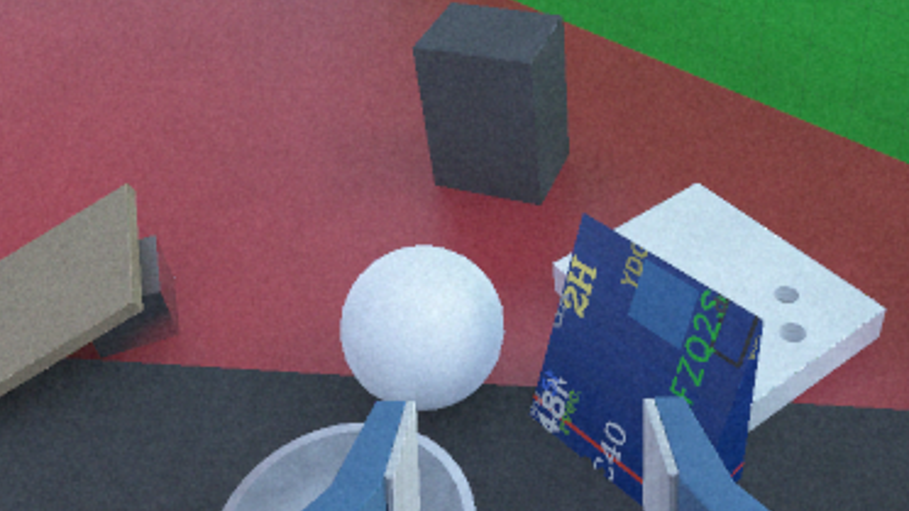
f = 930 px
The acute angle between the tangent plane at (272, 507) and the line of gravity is 25°.
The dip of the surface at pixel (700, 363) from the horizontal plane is 68°.
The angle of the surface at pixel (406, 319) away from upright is 53°.
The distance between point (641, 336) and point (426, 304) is 8 centimeters.
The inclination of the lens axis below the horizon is 43°.
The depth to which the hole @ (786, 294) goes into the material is 1 centimeter.
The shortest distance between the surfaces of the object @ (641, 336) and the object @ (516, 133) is 11 centimeters.
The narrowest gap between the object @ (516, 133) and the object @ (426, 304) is 9 centimeters.
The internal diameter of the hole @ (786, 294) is 1 centimeter.
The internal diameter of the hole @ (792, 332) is 1 centimeter.
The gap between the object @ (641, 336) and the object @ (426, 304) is 2 centimeters.
